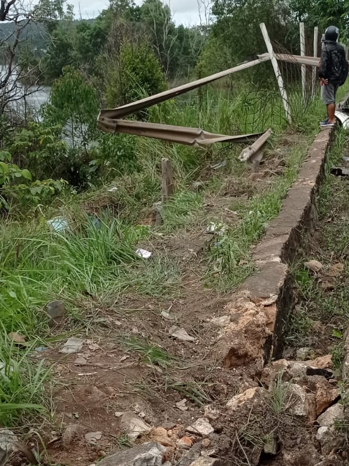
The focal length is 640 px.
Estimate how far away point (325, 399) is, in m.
2.965
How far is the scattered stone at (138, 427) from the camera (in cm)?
244.2
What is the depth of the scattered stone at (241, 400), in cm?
279.5
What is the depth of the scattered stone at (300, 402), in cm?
287.5
